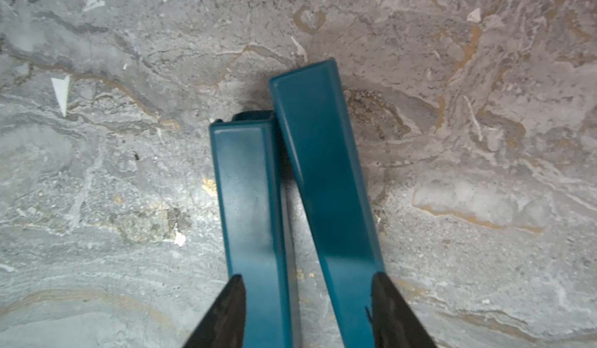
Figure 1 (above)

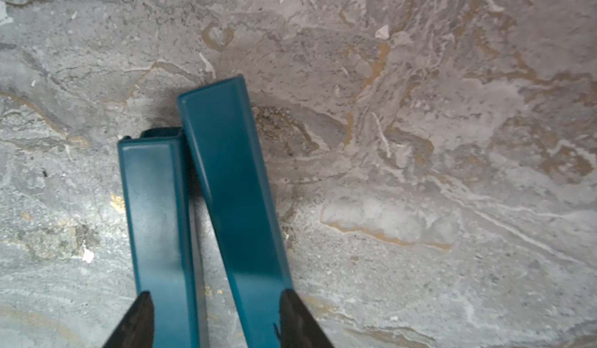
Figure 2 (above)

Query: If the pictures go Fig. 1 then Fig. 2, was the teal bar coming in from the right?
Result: Yes
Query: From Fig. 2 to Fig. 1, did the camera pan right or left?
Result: Left
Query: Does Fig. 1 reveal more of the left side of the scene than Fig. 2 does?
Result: Yes
